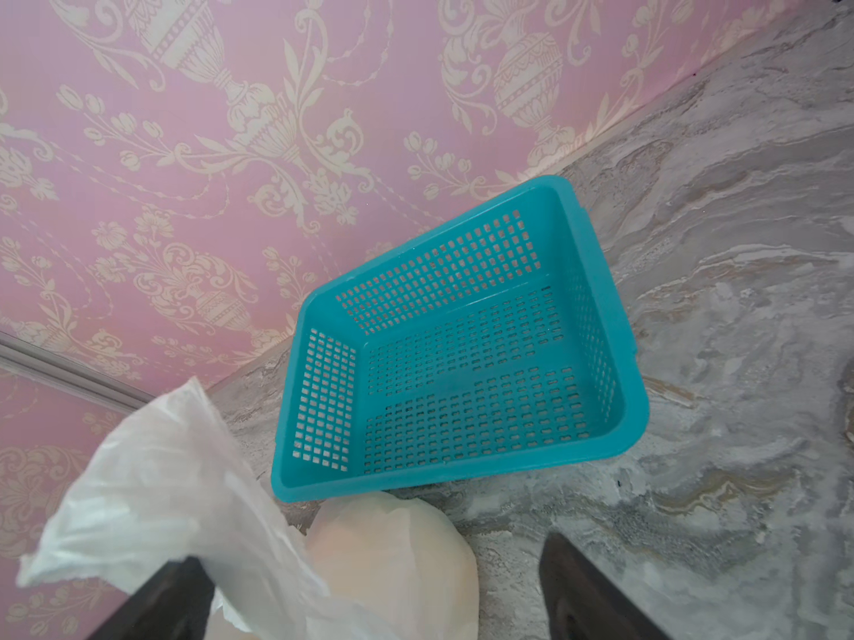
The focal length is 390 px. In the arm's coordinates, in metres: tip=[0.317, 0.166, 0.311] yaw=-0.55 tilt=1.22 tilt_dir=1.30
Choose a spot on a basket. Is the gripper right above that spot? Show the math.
Basket: pixel (463, 369)
Where the gripper would land: (613, 628)
Gap right in the picture: about -0.081 m
Gap up in the picture: about 0.245 m
Picture right, in the arm's axes = (cos(yaw), sin(yaw)) = (cos(-0.55), sin(-0.55)) = (0.853, -0.523)
Picture up, in the arm's axes = (-sin(yaw), cos(yaw)) = (0.523, 0.853)
Move = gap right * picture right + gap up * picture up = -0.081 * (0.853, -0.523) + 0.245 * (0.523, 0.853) = (0.059, 0.251) m
Goal = tip + move = (0.317, 0.166) + (0.059, 0.251) = (0.376, 0.417) m
Distance to move = sqrt(0.059^2 + 0.251^2) = 0.258 m
Lined up (within 0.02 m)? 0.258 >= 0.02, so no
